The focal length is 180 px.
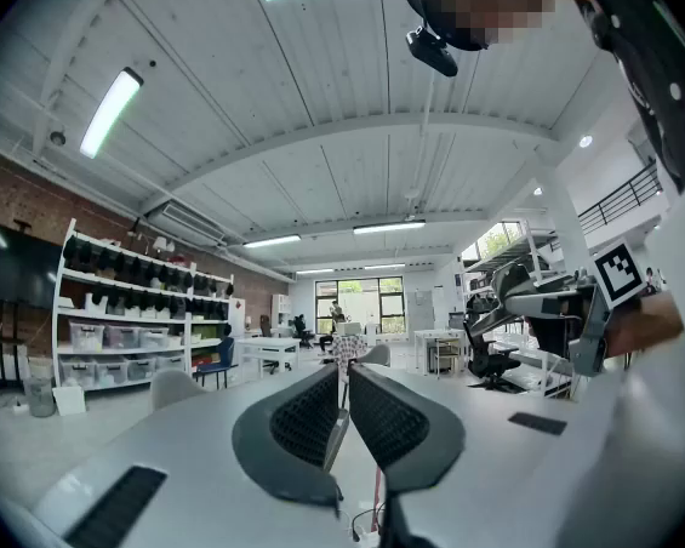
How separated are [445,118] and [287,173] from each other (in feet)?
6.249

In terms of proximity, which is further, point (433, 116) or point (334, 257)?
point (334, 257)

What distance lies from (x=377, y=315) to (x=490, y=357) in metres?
3.651

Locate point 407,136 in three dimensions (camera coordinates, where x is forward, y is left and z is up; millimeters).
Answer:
(1631, -693, 1468)

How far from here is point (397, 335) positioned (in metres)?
5.249

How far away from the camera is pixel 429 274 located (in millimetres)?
5657

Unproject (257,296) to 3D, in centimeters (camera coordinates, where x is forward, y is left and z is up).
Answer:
(529.5, 258.6, -68.3)

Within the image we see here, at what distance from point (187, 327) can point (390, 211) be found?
4.081 metres

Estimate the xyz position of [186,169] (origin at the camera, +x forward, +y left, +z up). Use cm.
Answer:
(177.3, 202.9, 136.8)

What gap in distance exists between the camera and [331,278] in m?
5.663

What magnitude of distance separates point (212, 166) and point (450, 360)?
4.735m

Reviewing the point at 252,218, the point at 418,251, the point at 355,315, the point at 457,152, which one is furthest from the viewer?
the point at 355,315

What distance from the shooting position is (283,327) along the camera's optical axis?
17.136 feet

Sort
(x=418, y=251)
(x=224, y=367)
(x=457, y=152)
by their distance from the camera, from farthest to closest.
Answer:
(x=418, y=251) → (x=224, y=367) → (x=457, y=152)

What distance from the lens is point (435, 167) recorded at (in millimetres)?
2047

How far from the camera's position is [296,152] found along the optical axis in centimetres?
184.8

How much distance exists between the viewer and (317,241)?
4407 mm

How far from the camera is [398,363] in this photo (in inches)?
151.81

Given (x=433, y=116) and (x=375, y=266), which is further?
(x=375, y=266)

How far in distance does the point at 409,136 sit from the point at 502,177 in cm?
168.2

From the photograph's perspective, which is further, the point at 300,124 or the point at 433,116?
the point at 300,124

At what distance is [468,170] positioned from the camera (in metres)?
2.012

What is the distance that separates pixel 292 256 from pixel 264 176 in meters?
3.256
